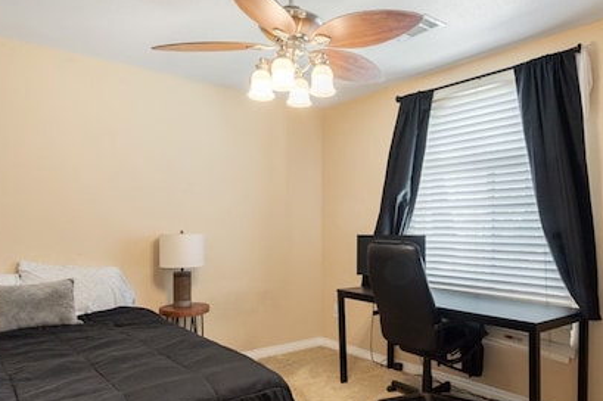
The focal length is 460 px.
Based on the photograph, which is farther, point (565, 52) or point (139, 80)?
point (139, 80)

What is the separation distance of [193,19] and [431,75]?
184cm

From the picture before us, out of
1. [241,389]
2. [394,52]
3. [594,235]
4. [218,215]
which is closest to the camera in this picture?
[241,389]

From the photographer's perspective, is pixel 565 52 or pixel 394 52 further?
pixel 394 52

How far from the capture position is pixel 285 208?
4386 millimetres

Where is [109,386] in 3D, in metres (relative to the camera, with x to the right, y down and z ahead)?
(-0.71, 0.70, 1.72)

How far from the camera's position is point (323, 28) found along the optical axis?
77.3 inches

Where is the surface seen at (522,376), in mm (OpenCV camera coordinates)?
(1473, 1172, 2879)

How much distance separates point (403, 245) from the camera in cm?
266

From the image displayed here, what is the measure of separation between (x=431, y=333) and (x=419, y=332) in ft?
0.27

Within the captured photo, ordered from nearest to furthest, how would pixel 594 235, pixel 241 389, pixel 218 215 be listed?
pixel 241 389 → pixel 594 235 → pixel 218 215

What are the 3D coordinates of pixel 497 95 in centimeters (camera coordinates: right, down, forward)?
(136, -72, 310)

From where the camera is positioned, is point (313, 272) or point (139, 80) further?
point (313, 272)

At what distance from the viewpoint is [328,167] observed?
15.0 feet

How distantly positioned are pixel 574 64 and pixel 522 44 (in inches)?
16.5

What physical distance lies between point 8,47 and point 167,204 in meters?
1.44

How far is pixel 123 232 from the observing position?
353cm

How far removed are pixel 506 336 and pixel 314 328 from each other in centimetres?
201

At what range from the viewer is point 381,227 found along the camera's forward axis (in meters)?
3.68

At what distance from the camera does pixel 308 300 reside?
447 centimetres

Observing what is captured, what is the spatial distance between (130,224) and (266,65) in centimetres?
200

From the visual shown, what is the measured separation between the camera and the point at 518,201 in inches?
116

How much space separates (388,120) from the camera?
3.92 metres
